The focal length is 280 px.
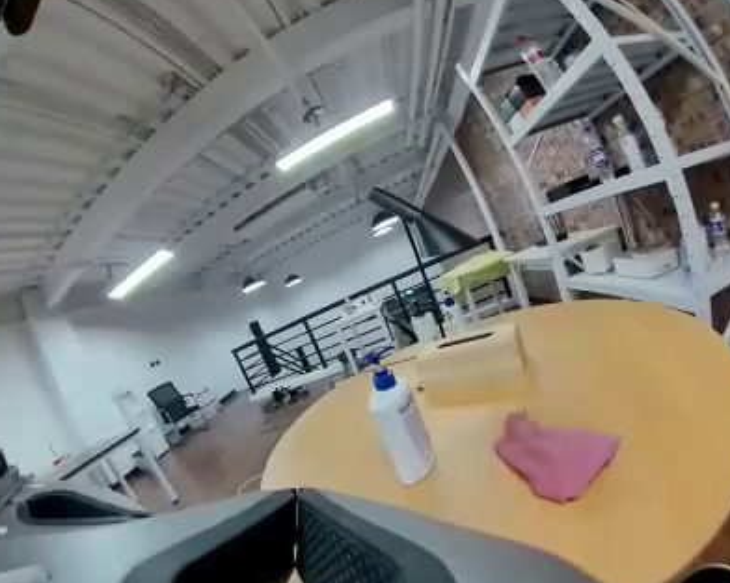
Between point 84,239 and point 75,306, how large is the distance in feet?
4.758

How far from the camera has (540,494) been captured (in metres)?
0.248

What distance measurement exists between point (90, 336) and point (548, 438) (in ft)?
14.668

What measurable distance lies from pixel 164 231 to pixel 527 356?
404.2 centimetres

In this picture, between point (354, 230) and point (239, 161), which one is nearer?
point (239, 161)

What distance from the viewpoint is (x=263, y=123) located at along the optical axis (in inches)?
99.87

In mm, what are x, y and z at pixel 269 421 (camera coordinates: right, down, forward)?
(-1028, 1424, 2729)

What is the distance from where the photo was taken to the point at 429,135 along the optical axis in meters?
3.920

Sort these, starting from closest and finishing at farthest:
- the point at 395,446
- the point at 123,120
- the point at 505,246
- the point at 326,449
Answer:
the point at 395,446 → the point at 326,449 → the point at 123,120 → the point at 505,246

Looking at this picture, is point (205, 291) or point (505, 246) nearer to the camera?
point (505, 246)

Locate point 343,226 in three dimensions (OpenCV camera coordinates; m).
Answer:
(-0.343, -1.110, 4.847)

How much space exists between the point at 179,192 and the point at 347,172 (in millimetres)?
2399

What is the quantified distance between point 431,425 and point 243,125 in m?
2.900

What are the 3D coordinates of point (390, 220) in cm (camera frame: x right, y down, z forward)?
(41.5, -114.0, 467.0)

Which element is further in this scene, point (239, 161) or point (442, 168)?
point (442, 168)

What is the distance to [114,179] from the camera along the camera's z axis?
1.834 meters

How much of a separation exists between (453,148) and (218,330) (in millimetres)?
4448

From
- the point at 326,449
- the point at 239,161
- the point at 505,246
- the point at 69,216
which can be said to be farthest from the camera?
the point at 505,246

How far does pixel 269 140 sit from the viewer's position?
112.10 inches

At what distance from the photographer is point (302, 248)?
4754 mm

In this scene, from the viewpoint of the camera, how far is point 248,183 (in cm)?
339.7

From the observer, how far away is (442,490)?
0.315 metres

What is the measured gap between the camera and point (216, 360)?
4.333 metres
